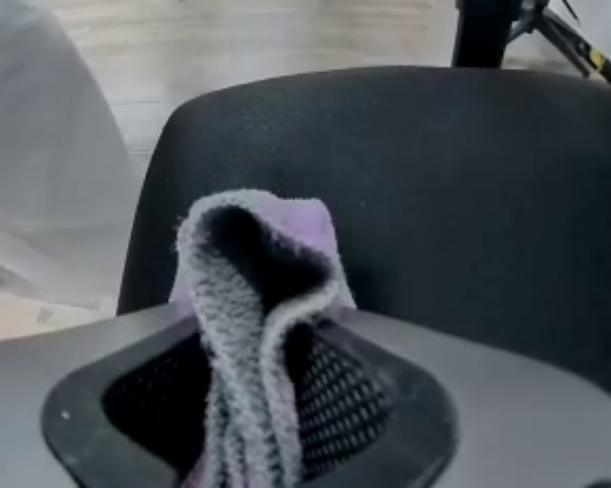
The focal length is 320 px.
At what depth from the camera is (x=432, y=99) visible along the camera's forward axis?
16.9cm

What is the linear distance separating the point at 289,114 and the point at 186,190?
2.66 inches

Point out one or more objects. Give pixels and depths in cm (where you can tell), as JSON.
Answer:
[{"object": "cloth", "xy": [247, 301]}, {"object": "seat", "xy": [477, 190], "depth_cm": 15.1}]

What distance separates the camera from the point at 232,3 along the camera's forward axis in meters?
1.069

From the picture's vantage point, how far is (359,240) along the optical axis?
0.139 m

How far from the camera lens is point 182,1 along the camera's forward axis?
106.6 cm

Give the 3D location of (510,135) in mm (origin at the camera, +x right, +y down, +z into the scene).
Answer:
(123, -56, 166)

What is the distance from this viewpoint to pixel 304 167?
0.149 metres

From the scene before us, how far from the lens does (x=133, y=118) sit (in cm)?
75.0

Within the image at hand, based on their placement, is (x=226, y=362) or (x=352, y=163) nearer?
(x=226, y=362)

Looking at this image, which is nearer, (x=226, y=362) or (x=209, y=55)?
(x=226, y=362)

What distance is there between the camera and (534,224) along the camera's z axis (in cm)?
14.8

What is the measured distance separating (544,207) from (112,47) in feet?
4.321

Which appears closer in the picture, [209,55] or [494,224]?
[494,224]

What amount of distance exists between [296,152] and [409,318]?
0.090m

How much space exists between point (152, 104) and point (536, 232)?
0.926 meters

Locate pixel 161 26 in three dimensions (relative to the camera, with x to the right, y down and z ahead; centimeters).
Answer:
(-57.0, -83.6, 96.8)

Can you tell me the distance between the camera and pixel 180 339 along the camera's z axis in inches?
3.27
